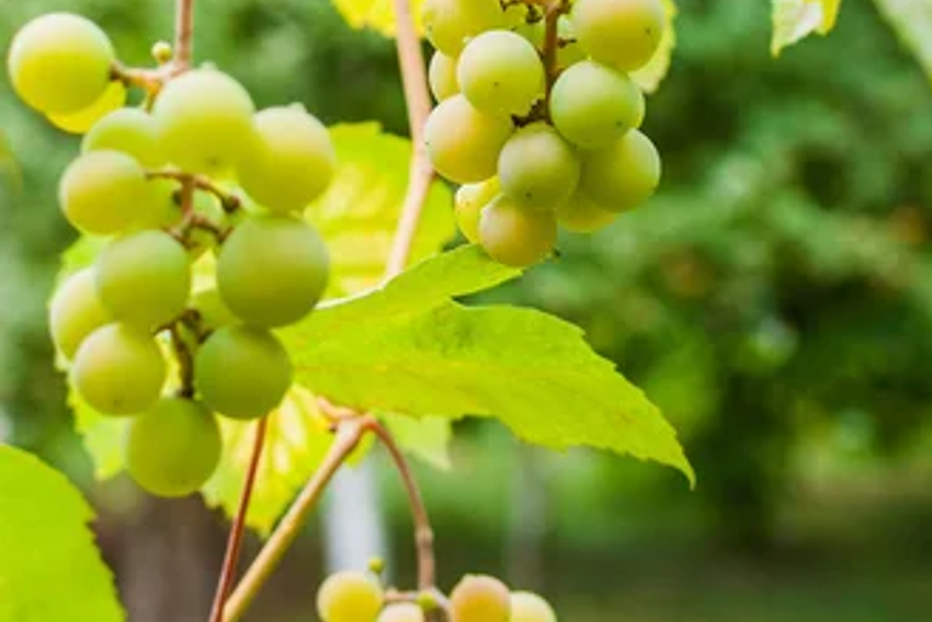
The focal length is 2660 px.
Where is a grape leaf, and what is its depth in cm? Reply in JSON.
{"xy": [475, 364], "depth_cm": 53.4}
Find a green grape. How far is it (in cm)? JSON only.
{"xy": [274, 271], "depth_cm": 40.4}
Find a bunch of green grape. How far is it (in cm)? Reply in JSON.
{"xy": [544, 52], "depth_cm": 48.8}
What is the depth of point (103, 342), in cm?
41.4
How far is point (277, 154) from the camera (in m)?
0.409
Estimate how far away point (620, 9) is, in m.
0.463
